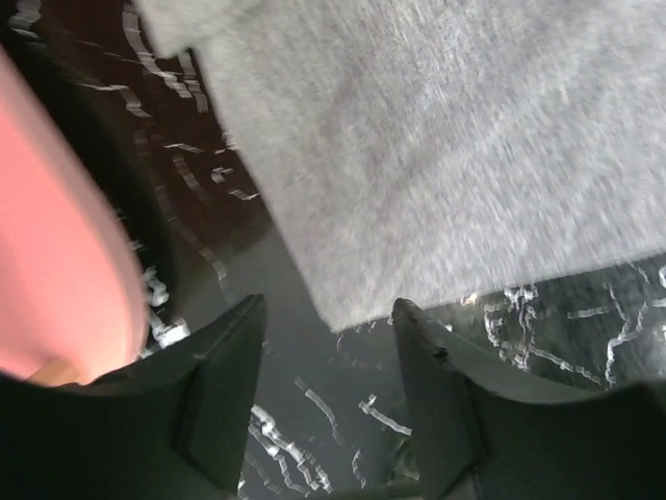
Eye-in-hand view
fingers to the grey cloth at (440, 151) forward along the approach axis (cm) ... 5.3
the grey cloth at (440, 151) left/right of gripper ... right
